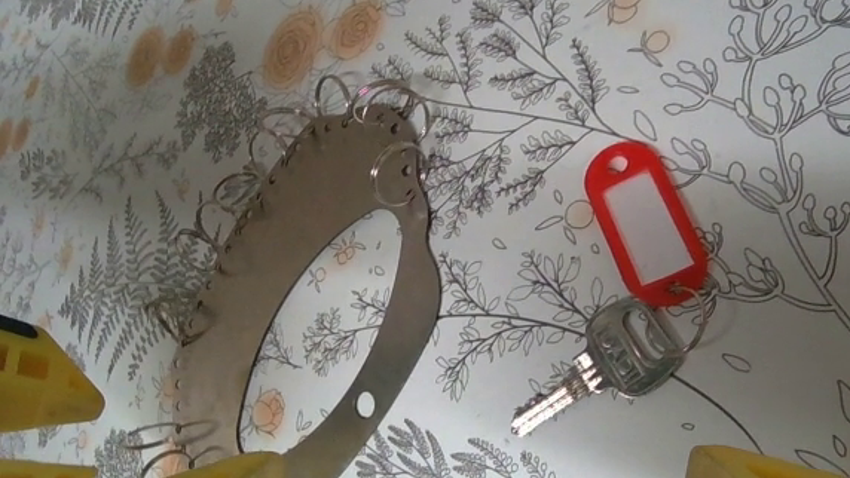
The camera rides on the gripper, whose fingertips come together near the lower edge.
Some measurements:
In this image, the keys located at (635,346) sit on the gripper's right.
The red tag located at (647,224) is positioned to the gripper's right.
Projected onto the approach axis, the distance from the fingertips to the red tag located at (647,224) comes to 75mm.
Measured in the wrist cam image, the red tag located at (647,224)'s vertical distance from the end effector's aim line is 13mm up.
